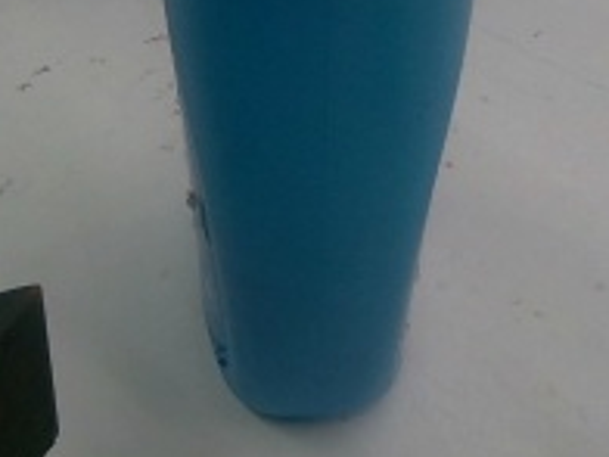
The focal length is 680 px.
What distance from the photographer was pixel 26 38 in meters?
0.356

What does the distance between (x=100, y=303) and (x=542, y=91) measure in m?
0.215

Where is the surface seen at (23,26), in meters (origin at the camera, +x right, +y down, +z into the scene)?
(-0.149, -0.106, 0.363)

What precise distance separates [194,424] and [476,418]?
3.53 inches

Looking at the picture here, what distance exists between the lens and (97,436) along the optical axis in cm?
20.9

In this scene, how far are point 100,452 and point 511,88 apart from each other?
23.5cm

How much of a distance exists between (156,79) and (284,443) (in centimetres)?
19.4

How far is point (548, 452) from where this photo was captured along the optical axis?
0.201 m

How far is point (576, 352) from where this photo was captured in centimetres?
22.6

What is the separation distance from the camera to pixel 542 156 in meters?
0.288

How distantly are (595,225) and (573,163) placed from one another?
0.113 ft

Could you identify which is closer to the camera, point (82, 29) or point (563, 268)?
point (563, 268)

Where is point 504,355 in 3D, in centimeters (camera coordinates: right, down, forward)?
(6.8, 4.3, 22.6)

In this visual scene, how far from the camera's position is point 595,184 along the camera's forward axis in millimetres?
278

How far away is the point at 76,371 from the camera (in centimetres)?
22.6

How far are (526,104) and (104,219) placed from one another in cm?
19.2

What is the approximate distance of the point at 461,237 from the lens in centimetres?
26.1

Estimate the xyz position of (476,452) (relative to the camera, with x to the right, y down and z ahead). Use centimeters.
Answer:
(5.3, 6.8, 20.2)

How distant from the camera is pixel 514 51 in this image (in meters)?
0.332
